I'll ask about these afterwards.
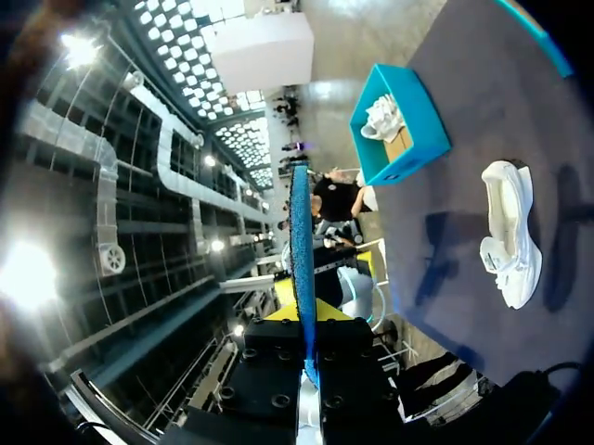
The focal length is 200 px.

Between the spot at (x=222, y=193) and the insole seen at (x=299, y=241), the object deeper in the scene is the spot at (x=222, y=193).
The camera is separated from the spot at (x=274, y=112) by 6.6 m.
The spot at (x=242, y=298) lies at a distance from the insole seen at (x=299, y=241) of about 7.9 m.
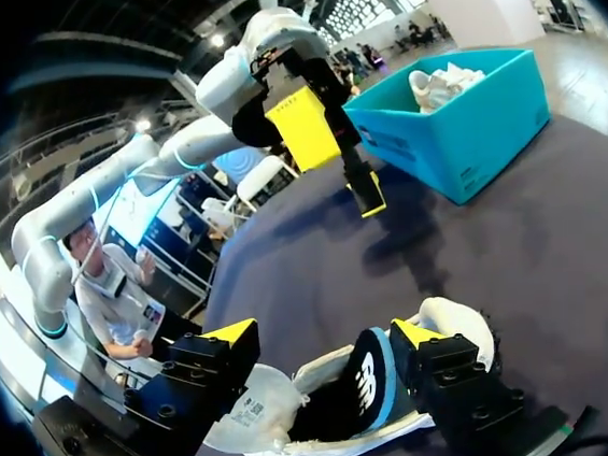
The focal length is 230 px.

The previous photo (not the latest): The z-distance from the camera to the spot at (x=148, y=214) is 4.0 m.
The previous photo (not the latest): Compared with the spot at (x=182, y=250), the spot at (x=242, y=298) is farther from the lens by 1.8 m.
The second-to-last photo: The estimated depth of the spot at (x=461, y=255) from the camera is 0.4 m.
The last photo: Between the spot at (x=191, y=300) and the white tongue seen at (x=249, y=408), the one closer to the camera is the white tongue seen at (x=249, y=408).
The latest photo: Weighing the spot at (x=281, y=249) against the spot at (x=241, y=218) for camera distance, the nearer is the spot at (x=281, y=249).
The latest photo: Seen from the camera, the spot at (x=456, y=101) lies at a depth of 0.2 m.
